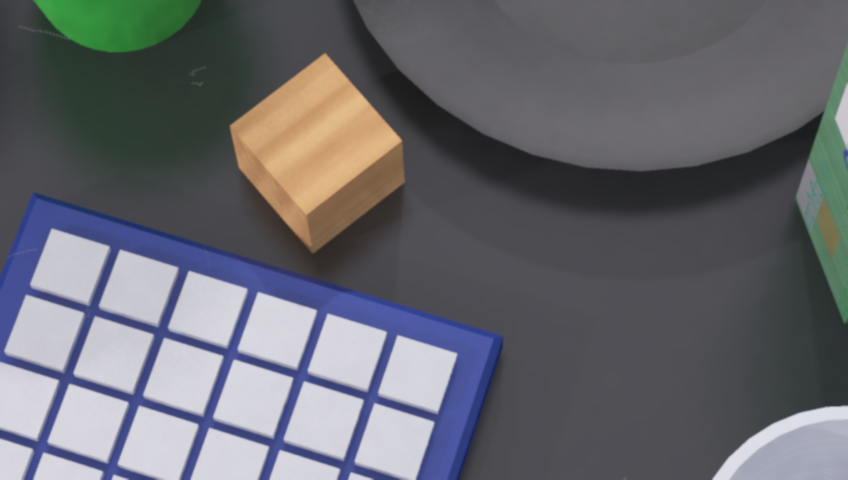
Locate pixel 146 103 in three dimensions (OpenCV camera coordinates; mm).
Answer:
(-75, -37, 761)

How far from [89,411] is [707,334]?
0.162 metres

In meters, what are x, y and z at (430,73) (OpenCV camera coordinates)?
(0.002, -0.044, 0.744)

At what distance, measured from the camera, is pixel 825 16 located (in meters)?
0.754

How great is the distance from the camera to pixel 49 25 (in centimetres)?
76.9

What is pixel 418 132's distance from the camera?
0.757 m

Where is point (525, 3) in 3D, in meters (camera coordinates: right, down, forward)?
(0.028, -0.064, 0.764)

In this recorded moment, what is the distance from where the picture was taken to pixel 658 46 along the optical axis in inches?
29.92

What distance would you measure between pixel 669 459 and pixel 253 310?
0.114 m

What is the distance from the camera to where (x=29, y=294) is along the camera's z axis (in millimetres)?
730

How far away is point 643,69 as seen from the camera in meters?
0.757

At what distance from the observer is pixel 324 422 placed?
0.714 meters

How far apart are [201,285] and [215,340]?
0.015 m

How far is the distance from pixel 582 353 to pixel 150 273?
11.5cm

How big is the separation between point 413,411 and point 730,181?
109 mm

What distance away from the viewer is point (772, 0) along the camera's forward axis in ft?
2.503

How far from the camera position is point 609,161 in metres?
0.734

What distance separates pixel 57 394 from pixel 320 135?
0.311 ft
